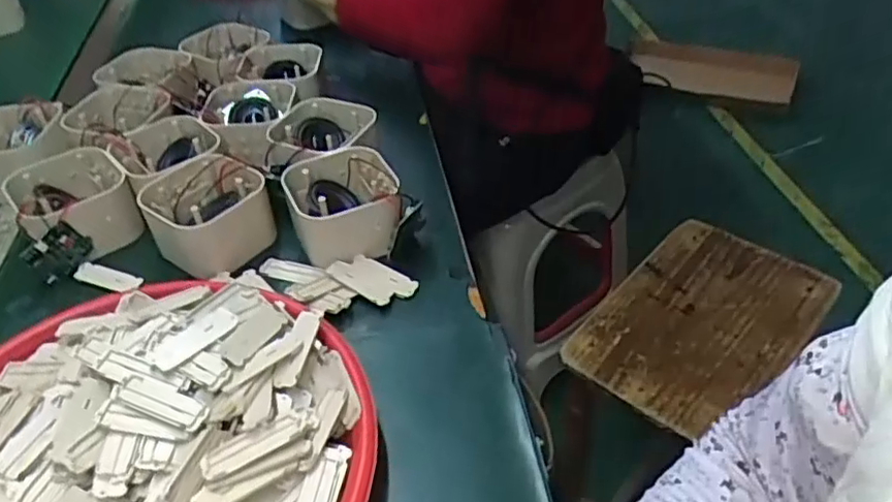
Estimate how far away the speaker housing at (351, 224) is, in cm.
58.0
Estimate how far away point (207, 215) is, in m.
0.550
